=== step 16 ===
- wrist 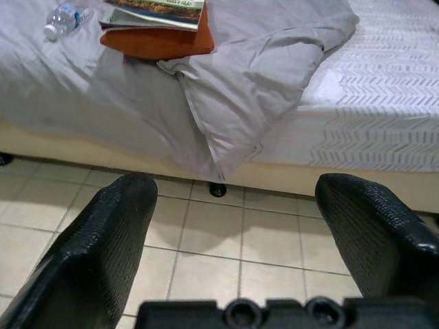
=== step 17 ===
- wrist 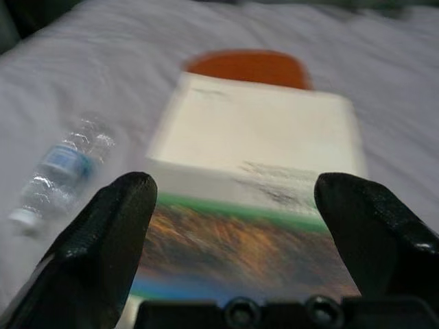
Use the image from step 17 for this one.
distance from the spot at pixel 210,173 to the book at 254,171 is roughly 1.6 in
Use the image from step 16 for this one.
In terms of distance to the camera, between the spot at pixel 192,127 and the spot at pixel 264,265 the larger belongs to the spot at pixel 264,265.
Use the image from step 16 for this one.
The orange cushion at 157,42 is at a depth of 23.0 in.
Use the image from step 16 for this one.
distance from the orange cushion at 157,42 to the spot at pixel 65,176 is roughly 25.1 in
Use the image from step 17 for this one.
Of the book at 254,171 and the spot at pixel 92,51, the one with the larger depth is the spot at pixel 92,51.
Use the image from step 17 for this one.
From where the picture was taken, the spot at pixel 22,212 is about 13.5 in away.
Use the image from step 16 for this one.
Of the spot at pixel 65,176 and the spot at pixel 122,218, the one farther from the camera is the spot at pixel 65,176.
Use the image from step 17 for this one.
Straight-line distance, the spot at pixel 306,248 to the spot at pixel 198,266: 3.2 in.
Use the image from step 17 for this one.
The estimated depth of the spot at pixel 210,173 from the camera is 10.1 in.
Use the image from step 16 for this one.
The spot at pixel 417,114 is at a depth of 24.9 in.
